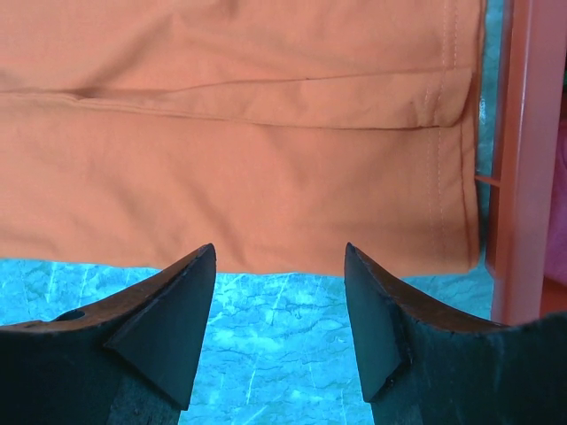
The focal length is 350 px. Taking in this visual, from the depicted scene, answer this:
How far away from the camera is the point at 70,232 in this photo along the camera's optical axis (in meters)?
0.267

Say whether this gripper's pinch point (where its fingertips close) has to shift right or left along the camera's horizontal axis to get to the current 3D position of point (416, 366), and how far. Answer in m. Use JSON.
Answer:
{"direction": "right", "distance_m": 0.028}

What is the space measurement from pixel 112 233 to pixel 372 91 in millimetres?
209

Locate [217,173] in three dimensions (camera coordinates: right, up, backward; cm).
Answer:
(-4.9, 2.5, -23.4)

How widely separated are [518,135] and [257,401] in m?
0.246

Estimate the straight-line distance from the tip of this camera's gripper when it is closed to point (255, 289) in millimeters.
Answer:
105

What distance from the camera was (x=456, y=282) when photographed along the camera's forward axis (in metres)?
0.217

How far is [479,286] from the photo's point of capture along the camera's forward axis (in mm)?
215

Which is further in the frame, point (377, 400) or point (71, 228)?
point (71, 228)

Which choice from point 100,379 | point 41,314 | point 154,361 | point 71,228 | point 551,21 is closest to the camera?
point 100,379

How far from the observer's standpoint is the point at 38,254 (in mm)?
278

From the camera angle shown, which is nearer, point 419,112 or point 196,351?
point 196,351

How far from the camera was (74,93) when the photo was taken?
244 mm

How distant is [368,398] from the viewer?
10.1 centimetres

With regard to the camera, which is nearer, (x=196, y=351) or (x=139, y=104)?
(x=196, y=351)

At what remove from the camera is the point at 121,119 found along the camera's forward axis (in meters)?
0.240

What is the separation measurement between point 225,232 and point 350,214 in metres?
0.086

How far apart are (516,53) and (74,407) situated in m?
0.166

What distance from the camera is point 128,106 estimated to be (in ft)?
0.779

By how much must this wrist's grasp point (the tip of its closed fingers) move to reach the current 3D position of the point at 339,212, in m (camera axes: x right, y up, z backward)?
(0.037, 0.017, -0.074)

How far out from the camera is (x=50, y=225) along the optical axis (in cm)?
27.0

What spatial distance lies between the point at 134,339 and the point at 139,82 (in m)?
0.207

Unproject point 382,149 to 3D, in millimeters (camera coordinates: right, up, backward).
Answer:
(55, 37, -211)

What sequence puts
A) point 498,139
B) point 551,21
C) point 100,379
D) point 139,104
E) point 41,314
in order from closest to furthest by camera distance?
point 100,379, point 551,21, point 498,139, point 139,104, point 41,314

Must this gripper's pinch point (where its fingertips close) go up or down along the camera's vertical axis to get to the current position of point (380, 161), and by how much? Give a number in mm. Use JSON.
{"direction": "up", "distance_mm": 48}

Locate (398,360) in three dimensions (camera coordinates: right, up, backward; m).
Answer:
(0.022, -0.031, -0.072)

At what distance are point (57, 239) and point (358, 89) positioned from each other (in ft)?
0.825
